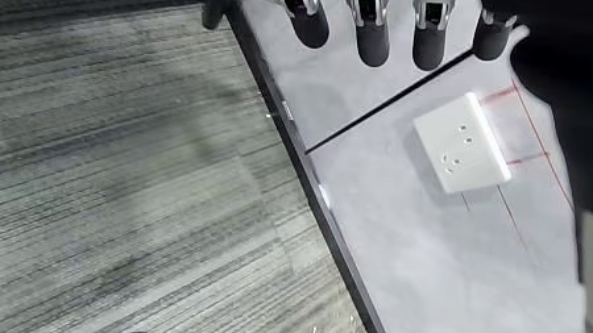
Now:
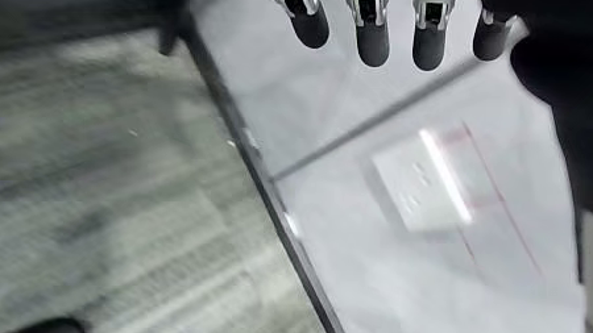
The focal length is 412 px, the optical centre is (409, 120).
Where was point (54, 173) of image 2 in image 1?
[105, 133]
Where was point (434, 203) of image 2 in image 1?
[474, 163]
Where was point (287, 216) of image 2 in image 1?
[321, 187]
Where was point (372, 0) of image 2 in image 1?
on the gripper
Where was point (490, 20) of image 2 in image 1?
on the gripper
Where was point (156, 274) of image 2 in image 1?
[195, 234]
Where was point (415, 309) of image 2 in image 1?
[448, 274]
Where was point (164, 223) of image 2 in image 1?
[204, 187]
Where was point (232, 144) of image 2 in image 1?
[269, 116]
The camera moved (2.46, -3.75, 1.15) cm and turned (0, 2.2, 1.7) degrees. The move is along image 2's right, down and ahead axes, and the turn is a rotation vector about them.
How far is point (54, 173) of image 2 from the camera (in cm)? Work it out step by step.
Same point in image 1: (105, 133)
Lens distortion: small
Without the rotation = (105, 133) rotated by (0, -2.2, -1.7) degrees = (80, 143)
Shift in y = 143 - 173 = -30 px
Pixels from centre = 143 - 120 = 23 px
Depth = (focal length * move down - pixels from centre * move ahead) / shift = (412 * (-3.75) - 23 * 1.15) / (-30) = (-1545 - 26.45) / (-30) = -1571.45 / (-30) = 52.4 cm
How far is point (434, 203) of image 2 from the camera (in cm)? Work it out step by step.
Same point in image 1: (474, 163)
Lens distortion: small
Without the rotation = (474, 163) rotated by (0, -2.2, -1.7) degrees = (459, 161)
Shift in y = 161 - 203 = -42 px
Pixels from centre = 161 - 120 = 41 px
Depth = (focal length * move down - pixels from centre * move ahead) / shift = (412 * (-3.75) - 41 * 1.15) / (-42) = (-1545 - 47.15) / (-42) = -1592.15 / (-42) = 37.9 cm
